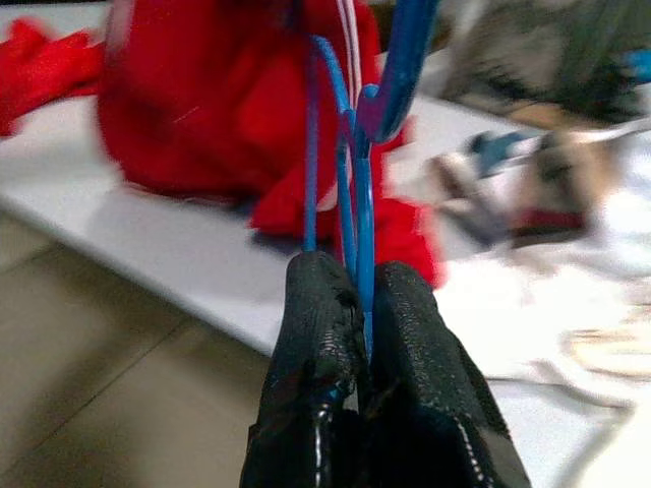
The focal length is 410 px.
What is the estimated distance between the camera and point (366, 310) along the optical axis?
7.8cm

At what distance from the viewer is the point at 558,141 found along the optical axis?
32.8 centimetres

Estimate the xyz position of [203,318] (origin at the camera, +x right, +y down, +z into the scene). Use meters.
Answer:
(-0.082, 0.051, 0.271)

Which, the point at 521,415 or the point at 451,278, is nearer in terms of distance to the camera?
the point at 521,415

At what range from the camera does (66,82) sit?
506 millimetres

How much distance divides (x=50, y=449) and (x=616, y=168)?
1.08 meters

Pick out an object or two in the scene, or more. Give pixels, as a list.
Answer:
- blue hanger (355, 131)

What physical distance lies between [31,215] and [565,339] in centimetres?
40.8

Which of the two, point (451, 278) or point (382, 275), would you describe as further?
point (451, 278)

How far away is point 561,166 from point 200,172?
28.2 cm

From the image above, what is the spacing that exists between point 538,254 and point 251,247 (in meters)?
0.23

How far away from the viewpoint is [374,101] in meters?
0.07

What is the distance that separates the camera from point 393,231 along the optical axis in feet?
1.06

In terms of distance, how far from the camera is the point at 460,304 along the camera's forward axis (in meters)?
0.29

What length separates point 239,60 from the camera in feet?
0.84

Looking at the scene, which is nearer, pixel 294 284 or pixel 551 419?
pixel 294 284

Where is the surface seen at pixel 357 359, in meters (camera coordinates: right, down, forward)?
(0.005, 0.019, 0.065)

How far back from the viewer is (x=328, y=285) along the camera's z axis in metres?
0.08
